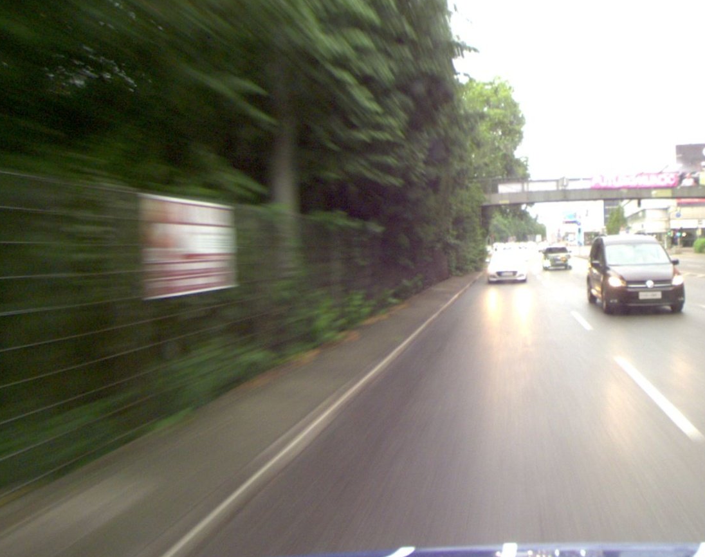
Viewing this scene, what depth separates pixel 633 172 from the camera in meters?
35.6

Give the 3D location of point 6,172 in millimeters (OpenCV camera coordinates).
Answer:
(-2580, -857, 5563)

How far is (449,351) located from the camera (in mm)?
9498

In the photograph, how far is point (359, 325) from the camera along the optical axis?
1074 centimetres

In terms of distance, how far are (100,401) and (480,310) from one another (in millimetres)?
9915

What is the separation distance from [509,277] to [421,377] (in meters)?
17.8

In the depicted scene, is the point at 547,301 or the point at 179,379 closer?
the point at 179,379

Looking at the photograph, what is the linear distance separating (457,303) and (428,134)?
6.68 m

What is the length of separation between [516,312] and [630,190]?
2686 cm

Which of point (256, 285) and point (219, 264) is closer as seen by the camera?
point (219, 264)

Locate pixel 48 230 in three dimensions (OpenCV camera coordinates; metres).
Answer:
(-2.61, -0.46, 6.35)

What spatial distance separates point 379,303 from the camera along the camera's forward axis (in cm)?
1314

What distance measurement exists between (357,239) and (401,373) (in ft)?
12.8

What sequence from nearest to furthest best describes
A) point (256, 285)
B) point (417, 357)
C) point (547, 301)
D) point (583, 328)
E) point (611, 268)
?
point (256, 285), point (417, 357), point (583, 328), point (611, 268), point (547, 301)

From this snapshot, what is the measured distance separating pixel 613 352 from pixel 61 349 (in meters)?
6.79

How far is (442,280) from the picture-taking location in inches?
959

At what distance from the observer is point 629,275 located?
1248 centimetres

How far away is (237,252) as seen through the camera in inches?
272

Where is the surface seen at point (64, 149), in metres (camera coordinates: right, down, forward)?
(-2.52, -1.22, 6.39)

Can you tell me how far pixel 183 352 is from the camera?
6949mm

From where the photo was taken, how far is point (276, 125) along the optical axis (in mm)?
8275

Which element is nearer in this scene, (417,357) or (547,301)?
(417,357)

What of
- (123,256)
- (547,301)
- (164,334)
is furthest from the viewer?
(547,301)
